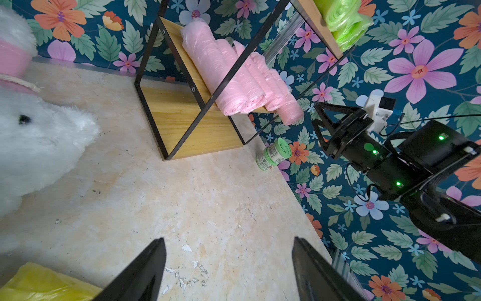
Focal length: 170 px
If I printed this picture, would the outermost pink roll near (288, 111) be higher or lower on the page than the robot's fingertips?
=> higher
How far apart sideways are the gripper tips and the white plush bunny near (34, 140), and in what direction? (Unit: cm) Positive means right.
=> -21.9
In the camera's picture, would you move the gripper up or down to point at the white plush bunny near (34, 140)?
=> up
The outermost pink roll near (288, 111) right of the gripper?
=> yes
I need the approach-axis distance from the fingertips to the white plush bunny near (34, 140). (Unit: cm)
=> 10.8
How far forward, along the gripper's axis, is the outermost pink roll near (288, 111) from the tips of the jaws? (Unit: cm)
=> 35.3
